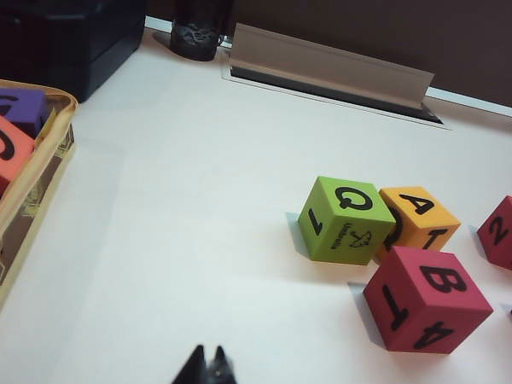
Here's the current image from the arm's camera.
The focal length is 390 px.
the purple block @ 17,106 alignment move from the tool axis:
left by 0.160 metres / up by 0.005 metres
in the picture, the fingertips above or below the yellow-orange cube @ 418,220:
below
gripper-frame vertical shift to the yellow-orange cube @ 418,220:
down by 0.078 metres
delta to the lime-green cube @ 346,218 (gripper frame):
right by 0.081 metres / down by 0.068 metres / forward by 0.182 metres
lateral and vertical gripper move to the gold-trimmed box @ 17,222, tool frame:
left by 0.129 metres / down by 0.042 metres
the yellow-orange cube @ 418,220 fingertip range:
0.256 metres
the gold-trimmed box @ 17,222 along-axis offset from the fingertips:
0.133 metres
